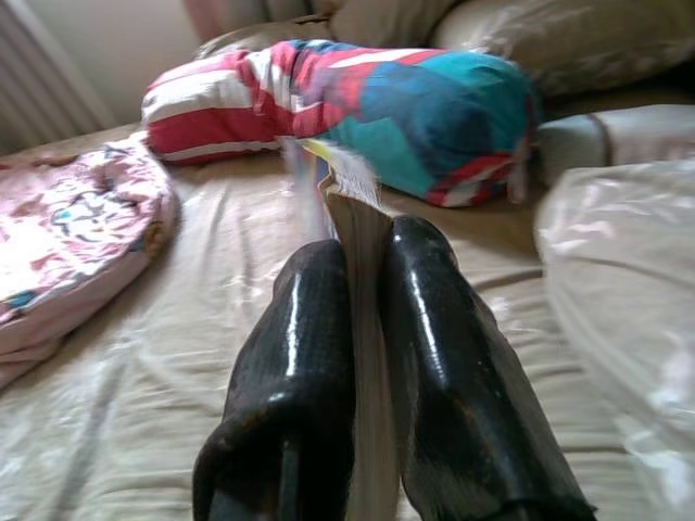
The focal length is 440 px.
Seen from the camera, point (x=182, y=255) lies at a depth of 0.756 m.
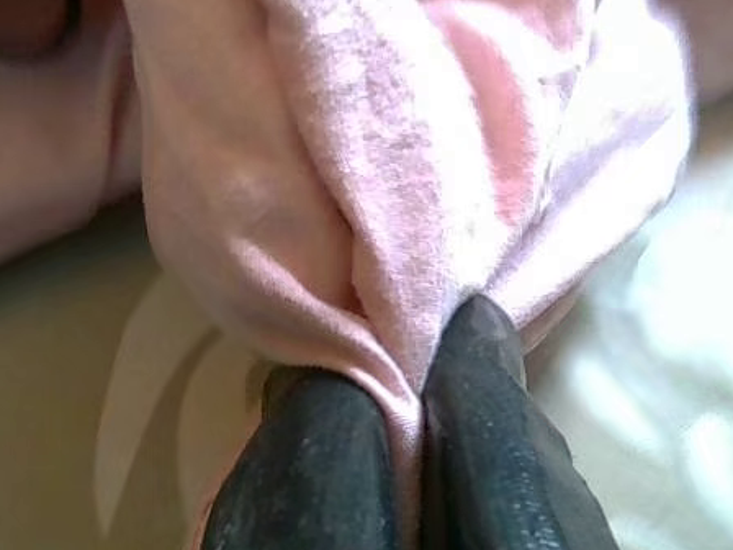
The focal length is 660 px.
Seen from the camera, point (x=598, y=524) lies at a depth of 0.061 m.
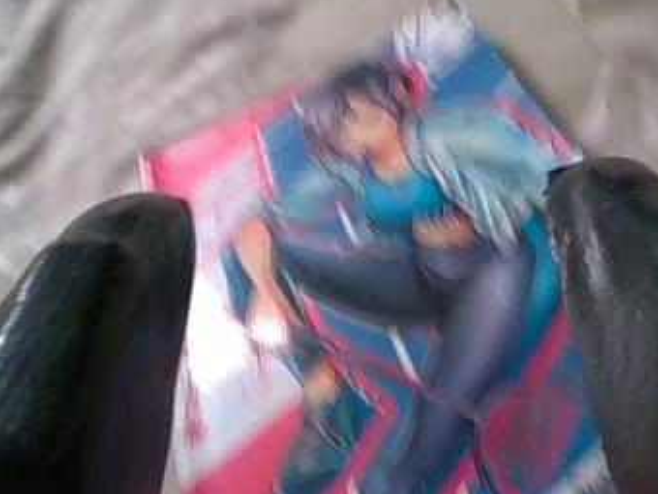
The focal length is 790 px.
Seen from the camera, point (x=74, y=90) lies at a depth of 0.424 m.
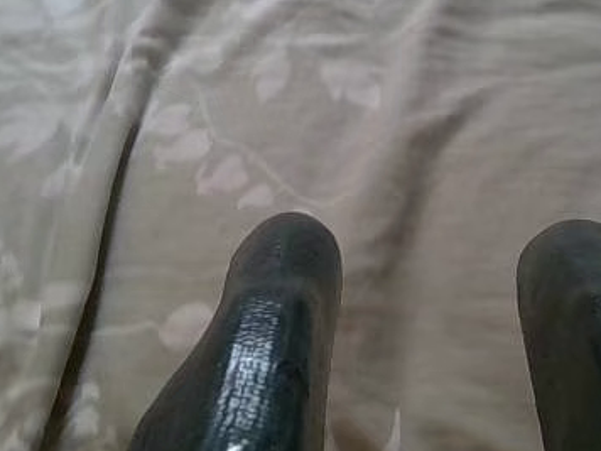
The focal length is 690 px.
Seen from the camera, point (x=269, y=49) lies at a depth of 0.372 m.
